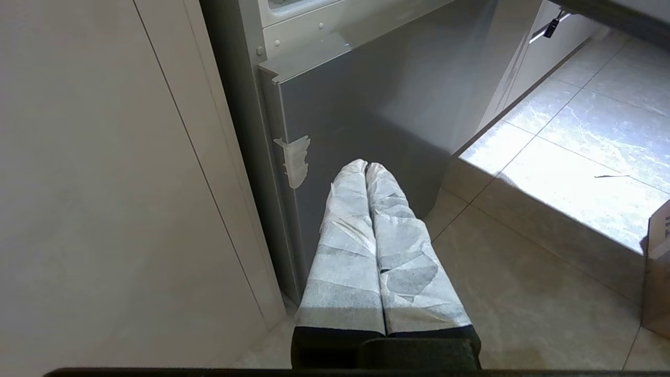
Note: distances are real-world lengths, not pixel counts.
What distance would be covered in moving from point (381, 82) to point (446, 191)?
863mm

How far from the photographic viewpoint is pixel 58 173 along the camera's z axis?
0.34m

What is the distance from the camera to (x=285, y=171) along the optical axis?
51.9cm

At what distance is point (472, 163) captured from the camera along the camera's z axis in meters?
1.41

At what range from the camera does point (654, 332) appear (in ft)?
3.13

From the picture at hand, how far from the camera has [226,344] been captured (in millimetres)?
806

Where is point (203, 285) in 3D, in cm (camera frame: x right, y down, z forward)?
(-23.4, 16.9, 61.5)

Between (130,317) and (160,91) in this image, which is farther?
(130,317)

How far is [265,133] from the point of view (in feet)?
1.57

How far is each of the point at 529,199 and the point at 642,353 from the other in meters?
0.56

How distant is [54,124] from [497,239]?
1208 millimetres

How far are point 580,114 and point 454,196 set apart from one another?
0.89 m

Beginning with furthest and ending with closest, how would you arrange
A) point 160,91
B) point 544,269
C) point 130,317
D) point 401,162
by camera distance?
point 544,269 > point 401,162 > point 130,317 > point 160,91

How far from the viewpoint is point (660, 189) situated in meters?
1.31

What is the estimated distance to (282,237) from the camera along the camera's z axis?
664mm

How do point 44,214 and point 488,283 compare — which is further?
point 488,283

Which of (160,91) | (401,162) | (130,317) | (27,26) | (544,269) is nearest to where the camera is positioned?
(27,26)

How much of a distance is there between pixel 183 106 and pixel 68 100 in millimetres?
115

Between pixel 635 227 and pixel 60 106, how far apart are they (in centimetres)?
160.3

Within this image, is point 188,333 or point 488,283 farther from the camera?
point 488,283

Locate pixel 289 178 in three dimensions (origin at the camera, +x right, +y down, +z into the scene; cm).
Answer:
(-6.6, -2.0, 52.4)

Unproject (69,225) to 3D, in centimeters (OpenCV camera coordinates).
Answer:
(-29.3, 3.8, 37.8)

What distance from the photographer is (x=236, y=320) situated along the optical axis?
0.78 m
